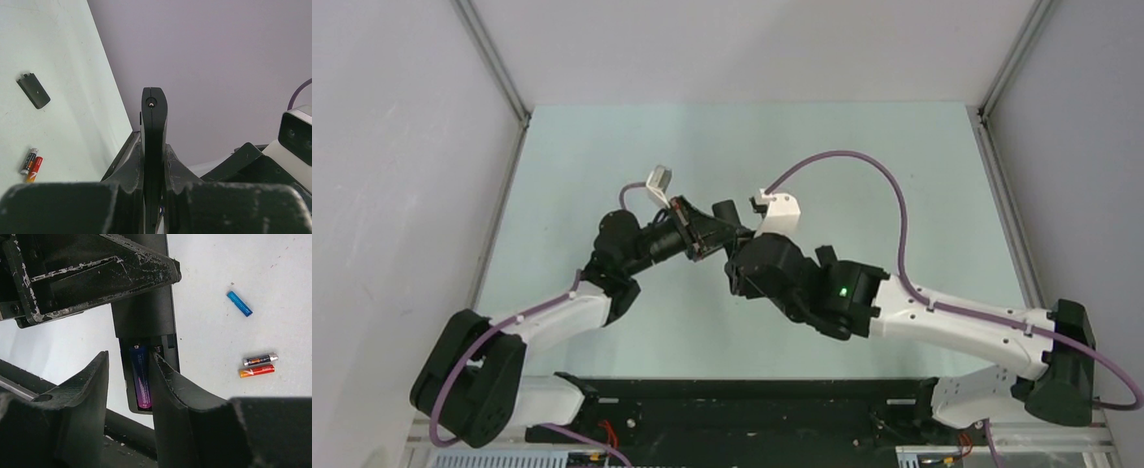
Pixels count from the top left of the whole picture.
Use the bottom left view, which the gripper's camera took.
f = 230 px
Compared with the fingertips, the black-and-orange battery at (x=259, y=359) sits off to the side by 17.6 cm right.
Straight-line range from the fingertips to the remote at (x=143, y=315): 3.1 cm.
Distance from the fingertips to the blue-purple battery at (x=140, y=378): 1.7 cm.
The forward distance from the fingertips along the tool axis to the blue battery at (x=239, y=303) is 14.9 cm.
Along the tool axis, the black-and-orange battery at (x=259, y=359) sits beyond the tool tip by 8.0 cm.
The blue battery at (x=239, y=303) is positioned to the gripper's right.
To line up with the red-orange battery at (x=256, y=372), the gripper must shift right.
